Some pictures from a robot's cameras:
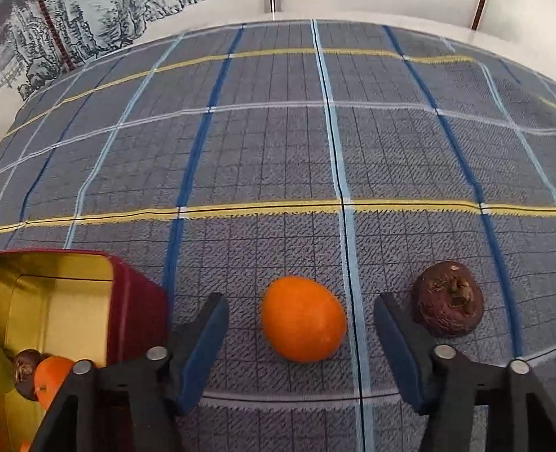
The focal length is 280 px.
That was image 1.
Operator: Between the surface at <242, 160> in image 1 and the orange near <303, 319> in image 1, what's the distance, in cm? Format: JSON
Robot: {"estimate_cm": 12.5}
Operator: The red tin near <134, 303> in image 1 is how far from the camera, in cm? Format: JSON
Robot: {"estimate_cm": 11.0}
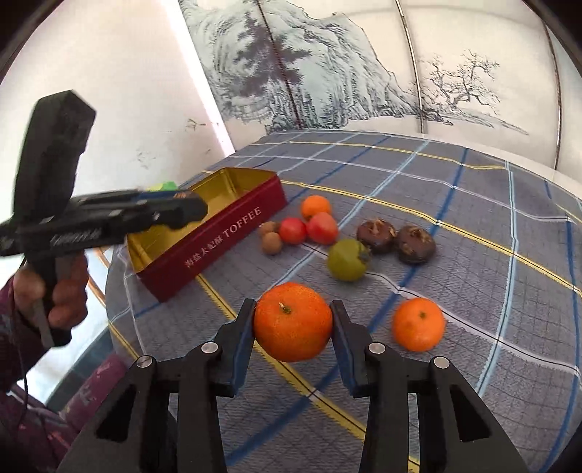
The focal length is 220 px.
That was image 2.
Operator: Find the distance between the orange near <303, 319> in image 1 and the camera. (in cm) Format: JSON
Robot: {"estimate_cm": 10.6}
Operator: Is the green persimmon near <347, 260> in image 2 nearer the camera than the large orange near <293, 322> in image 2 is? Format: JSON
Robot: {"estimate": false}
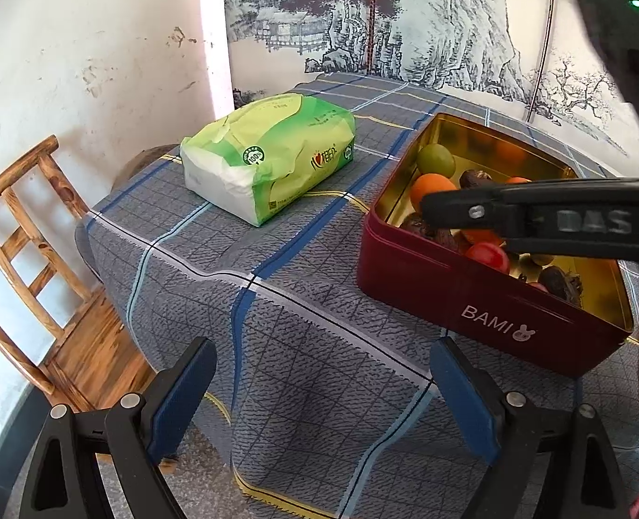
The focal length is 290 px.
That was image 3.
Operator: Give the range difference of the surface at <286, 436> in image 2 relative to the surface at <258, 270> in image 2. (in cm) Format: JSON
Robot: {"estimate_cm": -13.0}
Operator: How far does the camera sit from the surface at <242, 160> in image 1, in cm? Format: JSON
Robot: {"estimate_cm": 19.2}
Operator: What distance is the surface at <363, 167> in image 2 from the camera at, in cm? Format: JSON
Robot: {"estimate_cm": 37.3}
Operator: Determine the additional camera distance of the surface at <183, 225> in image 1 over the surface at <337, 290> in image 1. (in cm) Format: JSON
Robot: {"estimate_cm": 2.8}
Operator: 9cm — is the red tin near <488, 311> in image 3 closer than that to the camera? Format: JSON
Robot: {"estimate": false}
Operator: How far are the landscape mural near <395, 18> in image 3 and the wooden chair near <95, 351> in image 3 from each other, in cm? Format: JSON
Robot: {"estimate_cm": 107.5}
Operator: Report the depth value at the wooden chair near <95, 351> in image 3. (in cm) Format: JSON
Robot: {"estimate_cm": 43.3}
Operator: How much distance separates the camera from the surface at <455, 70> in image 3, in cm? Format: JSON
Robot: {"estimate_cm": 60.6}
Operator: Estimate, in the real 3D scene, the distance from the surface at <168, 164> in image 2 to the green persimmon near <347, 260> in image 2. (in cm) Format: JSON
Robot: {"estimate_cm": 116.6}
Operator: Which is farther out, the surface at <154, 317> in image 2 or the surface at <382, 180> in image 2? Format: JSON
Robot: {"estimate": "surface at <382, 180> in image 2"}
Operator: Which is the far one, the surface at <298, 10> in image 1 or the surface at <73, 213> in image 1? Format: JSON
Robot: {"estimate": "surface at <298, 10> in image 1"}
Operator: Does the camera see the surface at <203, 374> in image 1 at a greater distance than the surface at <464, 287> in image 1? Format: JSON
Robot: {"estimate": false}
